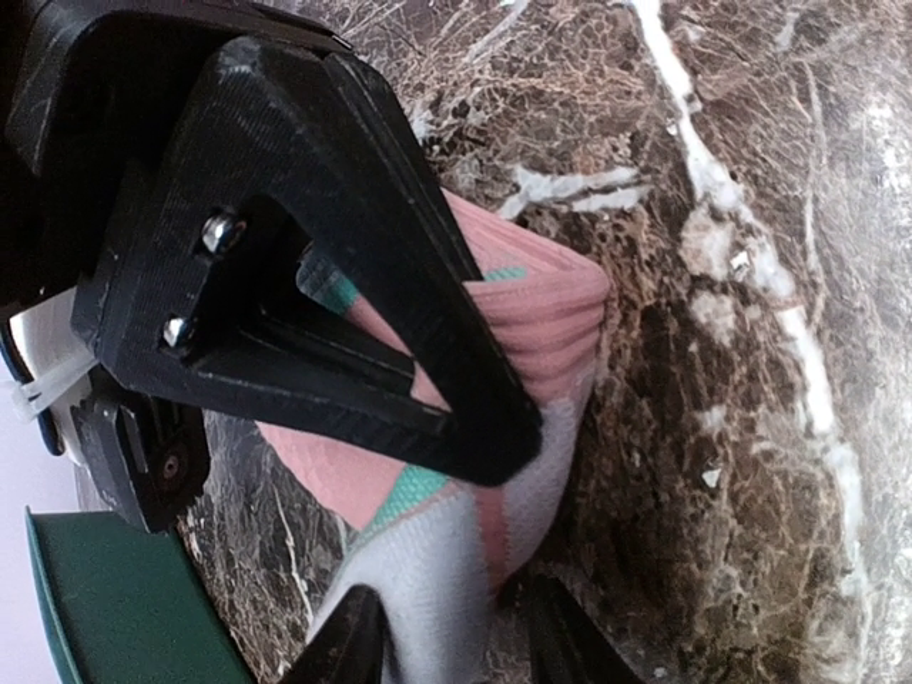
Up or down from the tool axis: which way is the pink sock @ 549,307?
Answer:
Up
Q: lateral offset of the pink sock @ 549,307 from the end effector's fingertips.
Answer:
Right: 0.015 meters
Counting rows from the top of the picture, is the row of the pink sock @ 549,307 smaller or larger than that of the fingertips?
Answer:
Smaller
